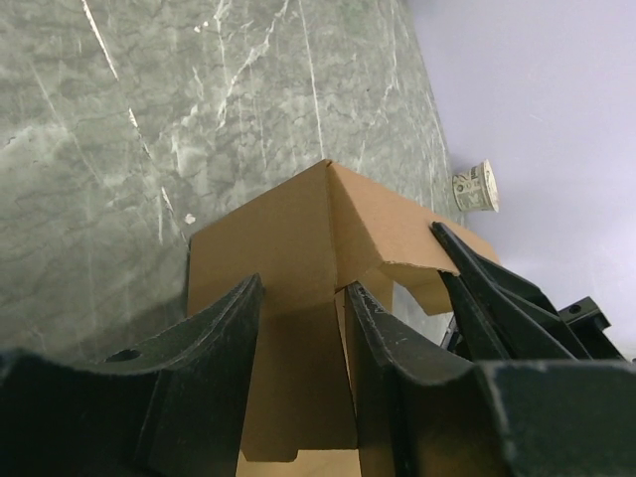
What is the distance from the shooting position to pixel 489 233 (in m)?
0.750

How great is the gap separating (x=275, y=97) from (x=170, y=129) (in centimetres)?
10.7

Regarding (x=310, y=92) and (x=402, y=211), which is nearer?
(x=402, y=211)

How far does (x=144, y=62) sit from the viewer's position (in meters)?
0.201

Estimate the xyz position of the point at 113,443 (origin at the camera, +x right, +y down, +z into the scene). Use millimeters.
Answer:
(-27, 27, 51)

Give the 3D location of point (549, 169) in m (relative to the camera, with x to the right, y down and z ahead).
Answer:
(0.398, -0.123, 0.660)

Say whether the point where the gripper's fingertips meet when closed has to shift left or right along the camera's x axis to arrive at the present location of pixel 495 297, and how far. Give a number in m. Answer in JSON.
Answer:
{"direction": "right", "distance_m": 0.087}

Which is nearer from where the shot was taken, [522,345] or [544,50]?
[522,345]

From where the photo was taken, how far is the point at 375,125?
0.434 metres

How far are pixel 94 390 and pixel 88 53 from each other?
0.612ft

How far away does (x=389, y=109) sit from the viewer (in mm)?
479

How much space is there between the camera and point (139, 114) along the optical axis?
19.4 centimetres

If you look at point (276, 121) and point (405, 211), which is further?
point (276, 121)

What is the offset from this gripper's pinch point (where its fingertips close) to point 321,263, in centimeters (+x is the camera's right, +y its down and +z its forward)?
(0.8, -0.9, -0.4)

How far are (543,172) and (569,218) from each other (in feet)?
0.308

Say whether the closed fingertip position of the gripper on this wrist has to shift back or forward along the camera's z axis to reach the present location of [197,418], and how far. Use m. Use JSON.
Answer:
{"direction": "back", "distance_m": 0.075}

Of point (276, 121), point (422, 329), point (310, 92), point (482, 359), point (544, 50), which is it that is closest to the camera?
point (482, 359)

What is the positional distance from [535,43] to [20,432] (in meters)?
0.755

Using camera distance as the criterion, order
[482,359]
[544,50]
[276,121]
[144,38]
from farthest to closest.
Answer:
[544,50], [276,121], [144,38], [482,359]

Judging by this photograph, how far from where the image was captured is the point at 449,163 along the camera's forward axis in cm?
67.5

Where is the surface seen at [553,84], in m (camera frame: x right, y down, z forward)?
(0.377, -0.249, 0.614)

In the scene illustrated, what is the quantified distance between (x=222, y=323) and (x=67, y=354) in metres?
0.093

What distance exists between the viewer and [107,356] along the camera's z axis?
0.530 ft

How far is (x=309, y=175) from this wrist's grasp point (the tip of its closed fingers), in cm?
4.9

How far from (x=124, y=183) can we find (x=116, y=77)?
0.175ft

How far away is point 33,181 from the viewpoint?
150 millimetres

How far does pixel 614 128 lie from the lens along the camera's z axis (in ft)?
1.957
